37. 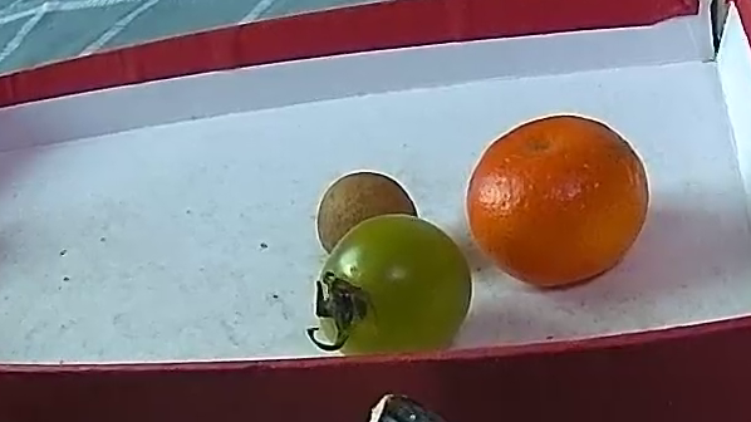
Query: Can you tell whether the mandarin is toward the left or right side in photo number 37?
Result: right
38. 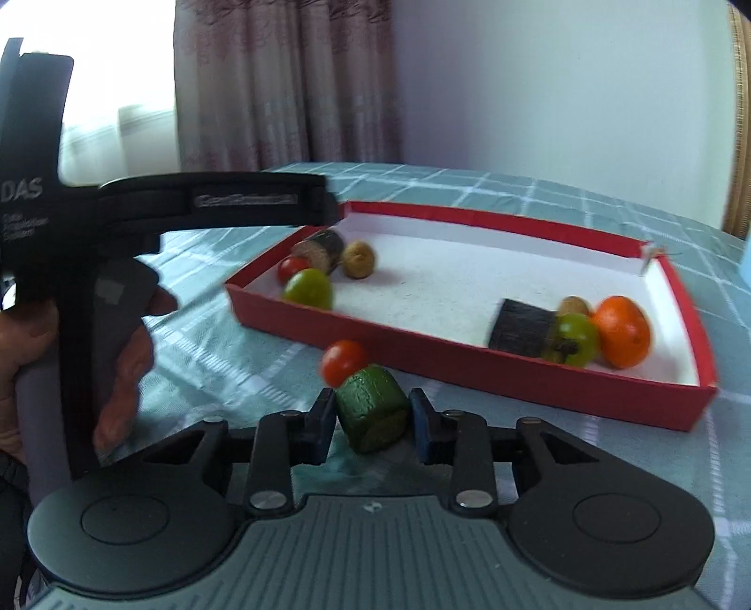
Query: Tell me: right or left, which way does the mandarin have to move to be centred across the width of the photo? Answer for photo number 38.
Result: left
